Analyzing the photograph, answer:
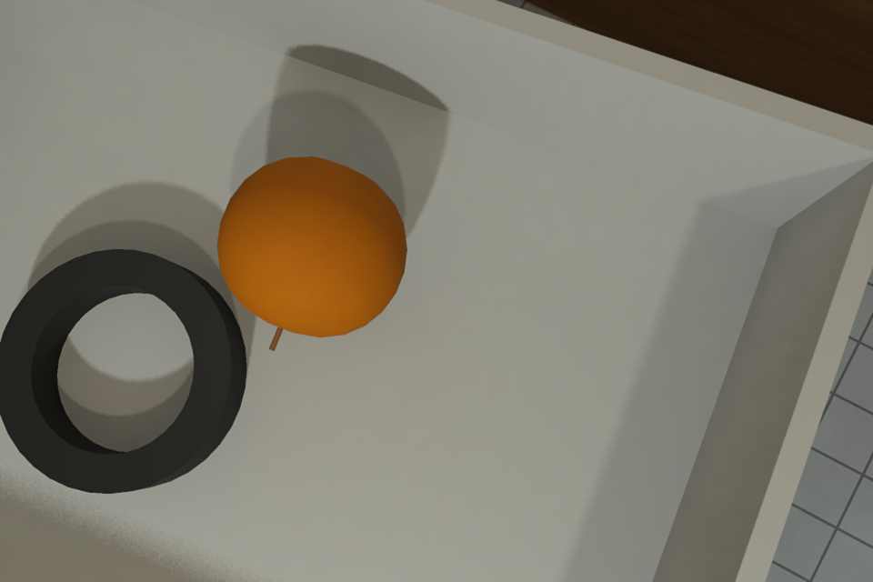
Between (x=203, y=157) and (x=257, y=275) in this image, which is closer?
(x=257, y=275)

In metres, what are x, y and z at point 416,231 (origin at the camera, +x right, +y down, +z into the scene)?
(-0.010, -0.028, 0.426)

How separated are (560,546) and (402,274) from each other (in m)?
0.14

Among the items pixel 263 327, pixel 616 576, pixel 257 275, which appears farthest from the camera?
pixel 263 327

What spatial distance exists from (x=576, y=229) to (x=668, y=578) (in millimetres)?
159

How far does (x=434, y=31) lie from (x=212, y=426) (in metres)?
0.20

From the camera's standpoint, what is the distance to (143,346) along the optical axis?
1.406ft

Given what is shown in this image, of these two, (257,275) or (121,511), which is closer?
(257,275)

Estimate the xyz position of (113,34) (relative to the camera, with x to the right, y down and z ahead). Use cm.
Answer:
(-16.4, -13.0, 45.2)

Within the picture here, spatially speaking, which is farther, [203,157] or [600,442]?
[203,157]

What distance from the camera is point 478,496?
0.41 m

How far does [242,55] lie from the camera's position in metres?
0.45

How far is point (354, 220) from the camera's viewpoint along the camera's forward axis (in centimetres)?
35.3

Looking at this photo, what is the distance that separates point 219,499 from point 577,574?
16.8 centimetres

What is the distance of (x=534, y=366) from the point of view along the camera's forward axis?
0.41 m

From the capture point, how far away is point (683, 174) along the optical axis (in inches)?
15.37

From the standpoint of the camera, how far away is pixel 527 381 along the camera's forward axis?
1.351 feet

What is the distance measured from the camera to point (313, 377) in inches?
16.53

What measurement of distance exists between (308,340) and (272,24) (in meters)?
0.15

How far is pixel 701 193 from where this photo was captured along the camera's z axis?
0.41 metres

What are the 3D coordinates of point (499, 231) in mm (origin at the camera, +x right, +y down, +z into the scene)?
(30, -28, 423)

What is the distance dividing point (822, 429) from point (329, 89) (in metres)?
0.28

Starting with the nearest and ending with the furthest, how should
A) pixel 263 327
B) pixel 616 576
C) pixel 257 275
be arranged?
1. pixel 257 275
2. pixel 616 576
3. pixel 263 327
